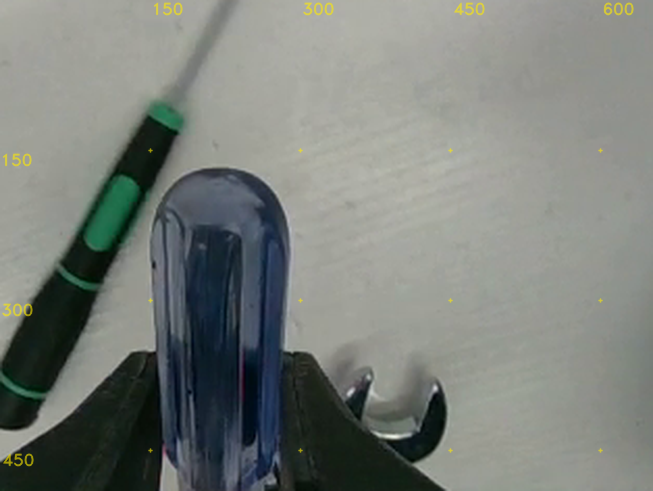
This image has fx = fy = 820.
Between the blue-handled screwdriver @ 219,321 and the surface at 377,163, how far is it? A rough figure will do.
5 in
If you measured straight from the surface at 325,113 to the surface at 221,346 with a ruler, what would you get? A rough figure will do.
4 in
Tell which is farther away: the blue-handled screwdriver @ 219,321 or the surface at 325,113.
The surface at 325,113
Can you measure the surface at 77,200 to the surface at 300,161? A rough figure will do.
2 in
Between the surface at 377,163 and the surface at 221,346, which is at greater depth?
The surface at 377,163
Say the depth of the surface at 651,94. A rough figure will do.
9 in
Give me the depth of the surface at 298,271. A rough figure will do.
9 in
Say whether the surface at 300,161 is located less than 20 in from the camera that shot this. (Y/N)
Y
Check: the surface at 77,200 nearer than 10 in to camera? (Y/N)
Y
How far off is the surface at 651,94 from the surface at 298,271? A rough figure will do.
4 in
